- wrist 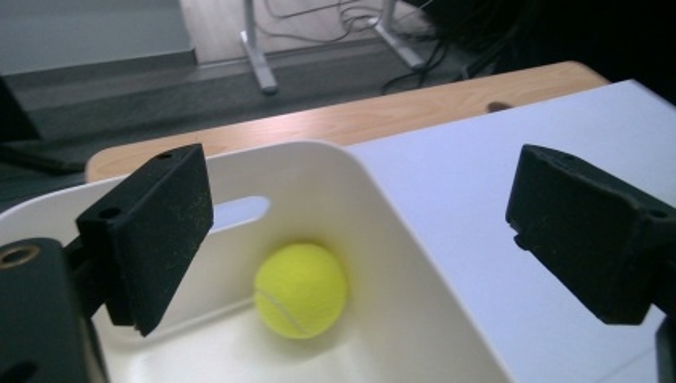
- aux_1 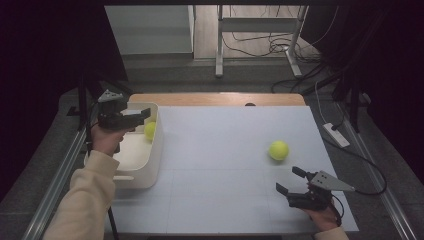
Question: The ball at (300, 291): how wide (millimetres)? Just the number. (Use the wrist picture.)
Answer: 65

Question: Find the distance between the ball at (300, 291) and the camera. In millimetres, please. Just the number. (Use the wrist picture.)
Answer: 234

